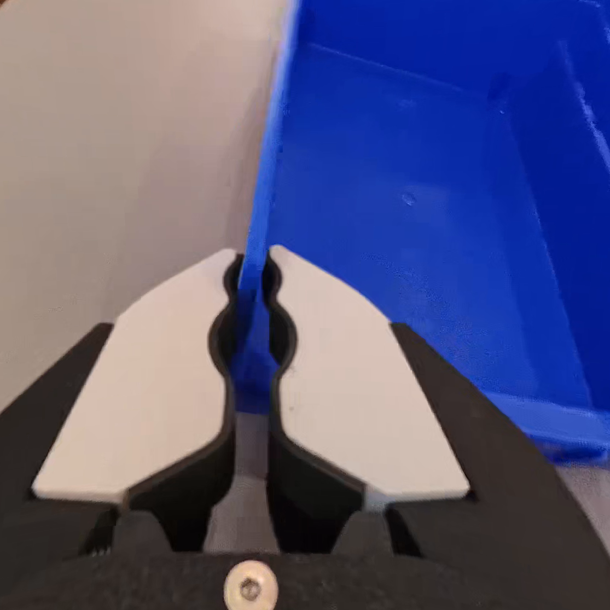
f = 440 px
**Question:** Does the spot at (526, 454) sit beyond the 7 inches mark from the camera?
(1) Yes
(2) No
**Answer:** 2

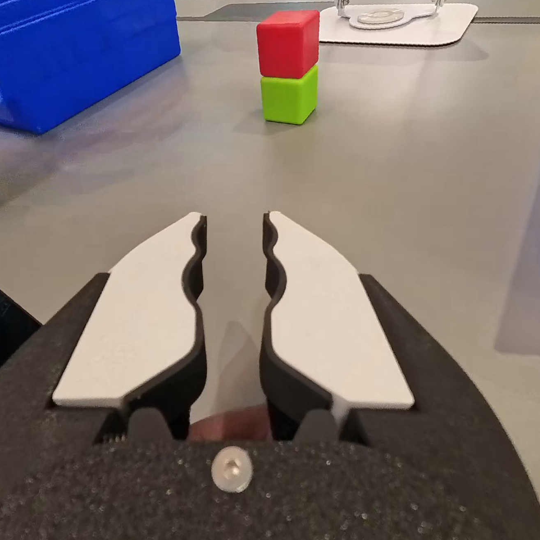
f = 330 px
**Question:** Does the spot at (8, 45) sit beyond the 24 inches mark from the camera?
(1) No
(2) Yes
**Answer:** 1

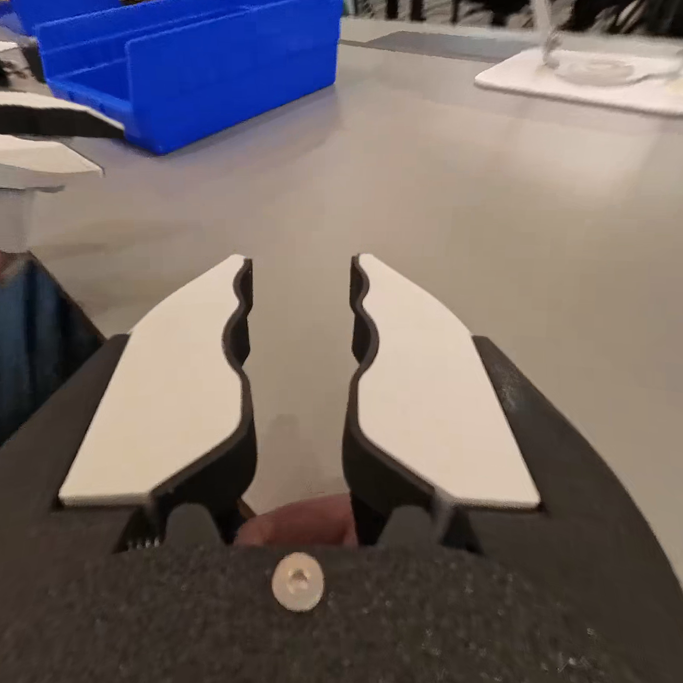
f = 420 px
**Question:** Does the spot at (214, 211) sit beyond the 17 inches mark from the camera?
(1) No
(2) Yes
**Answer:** 1

